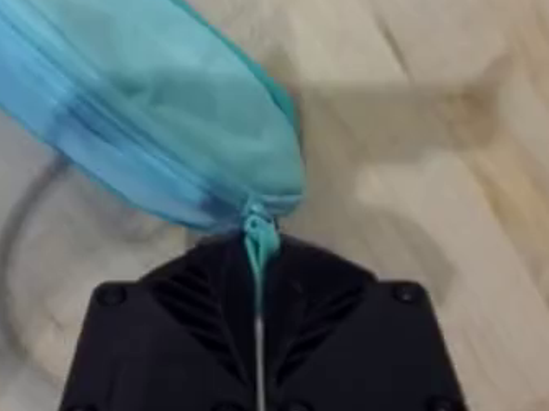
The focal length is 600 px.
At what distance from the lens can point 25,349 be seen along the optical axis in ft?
0.968

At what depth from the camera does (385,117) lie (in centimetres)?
28.9

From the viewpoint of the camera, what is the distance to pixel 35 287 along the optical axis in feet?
0.951

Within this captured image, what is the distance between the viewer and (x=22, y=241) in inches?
11.23

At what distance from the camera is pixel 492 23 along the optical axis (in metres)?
0.284

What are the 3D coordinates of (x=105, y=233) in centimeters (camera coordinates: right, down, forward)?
(-8.2, 1.3, 28.8)

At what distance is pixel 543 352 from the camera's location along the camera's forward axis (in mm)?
318

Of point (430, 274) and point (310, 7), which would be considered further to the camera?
point (430, 274)

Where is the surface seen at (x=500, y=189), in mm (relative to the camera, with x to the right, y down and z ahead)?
(111, -8, 300)

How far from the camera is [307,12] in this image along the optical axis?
0.907ft

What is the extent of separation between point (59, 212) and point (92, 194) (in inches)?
0.72

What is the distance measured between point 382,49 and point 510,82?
0.064 m

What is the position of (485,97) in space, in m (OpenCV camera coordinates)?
(0.101, -0.052, 0.291)

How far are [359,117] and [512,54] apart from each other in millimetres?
78

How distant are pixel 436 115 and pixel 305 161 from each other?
0.066 metres

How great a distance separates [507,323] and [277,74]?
17.3cm

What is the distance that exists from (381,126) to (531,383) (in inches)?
6.31

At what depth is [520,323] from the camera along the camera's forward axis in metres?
0.314

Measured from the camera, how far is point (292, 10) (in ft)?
0.905
